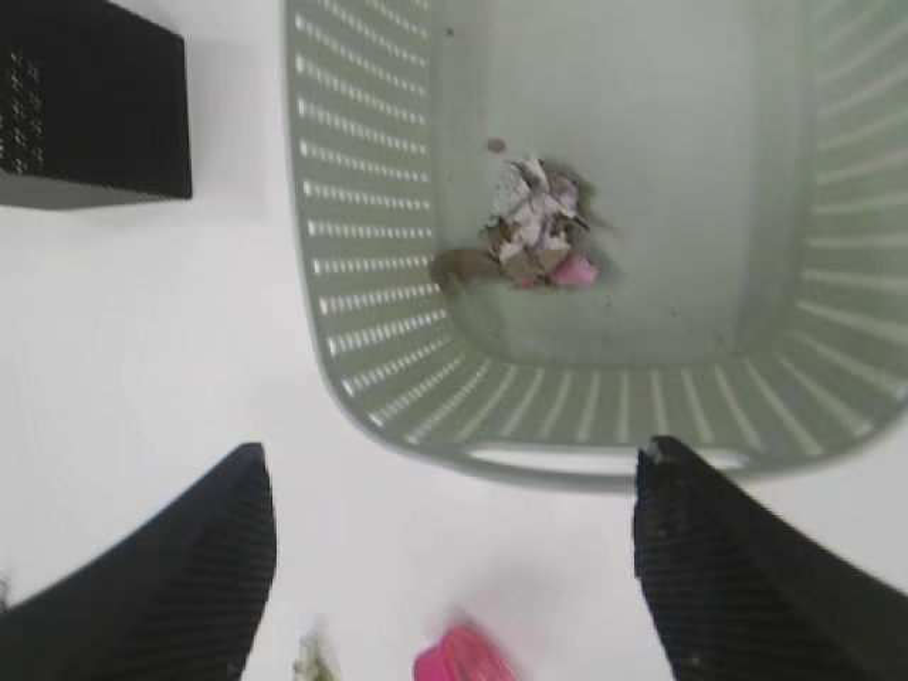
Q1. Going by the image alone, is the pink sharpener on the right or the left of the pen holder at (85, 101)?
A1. right

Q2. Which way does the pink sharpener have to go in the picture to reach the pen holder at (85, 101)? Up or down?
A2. up

